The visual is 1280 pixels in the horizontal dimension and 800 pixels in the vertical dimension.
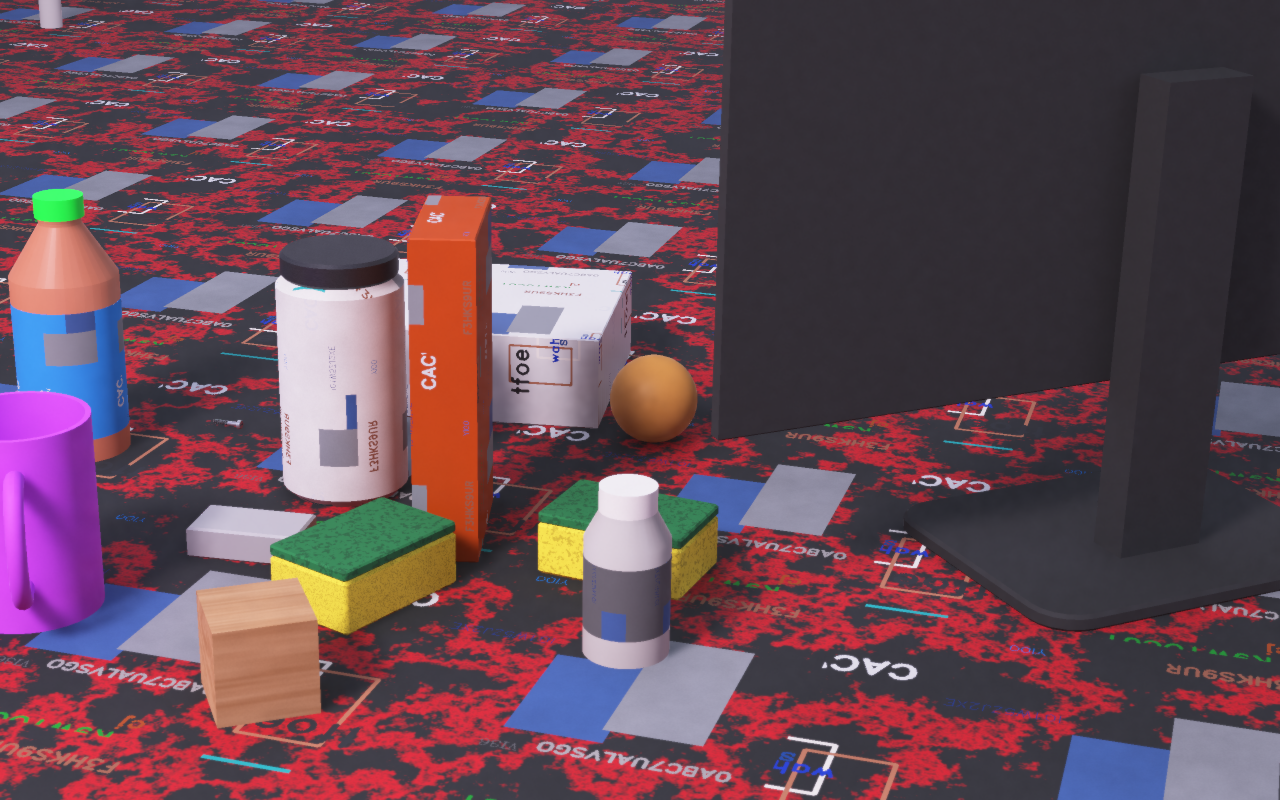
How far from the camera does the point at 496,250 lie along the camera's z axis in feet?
5.869

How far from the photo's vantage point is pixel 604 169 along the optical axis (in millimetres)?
2063

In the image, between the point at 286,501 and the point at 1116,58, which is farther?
the point at 286,501

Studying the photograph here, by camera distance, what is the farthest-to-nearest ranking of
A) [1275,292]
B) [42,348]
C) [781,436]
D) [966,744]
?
[781,436]
[42,348]
[1275,292]
[966,744]

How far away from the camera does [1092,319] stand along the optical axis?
3.805ft

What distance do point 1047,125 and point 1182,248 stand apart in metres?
0.105

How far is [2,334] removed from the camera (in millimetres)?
1556

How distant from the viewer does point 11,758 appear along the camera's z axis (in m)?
0.978

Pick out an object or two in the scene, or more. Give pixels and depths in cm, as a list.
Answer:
- box (452,365): 115.2 cm
- mug (47,513): 108.2 cm

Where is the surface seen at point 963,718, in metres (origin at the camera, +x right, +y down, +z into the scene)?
(0.158, 0.155, 1.031)

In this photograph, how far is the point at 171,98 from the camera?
7.654ft

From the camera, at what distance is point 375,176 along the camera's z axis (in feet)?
6.629

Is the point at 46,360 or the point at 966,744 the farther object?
the point at 46,360

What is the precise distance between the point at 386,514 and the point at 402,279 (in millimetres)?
163

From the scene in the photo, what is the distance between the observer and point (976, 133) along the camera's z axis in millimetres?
1087

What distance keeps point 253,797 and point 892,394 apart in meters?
0.394

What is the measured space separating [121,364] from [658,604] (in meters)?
0.440

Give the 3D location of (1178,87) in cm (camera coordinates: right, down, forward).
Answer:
(28.0, -16.3, 110.0)
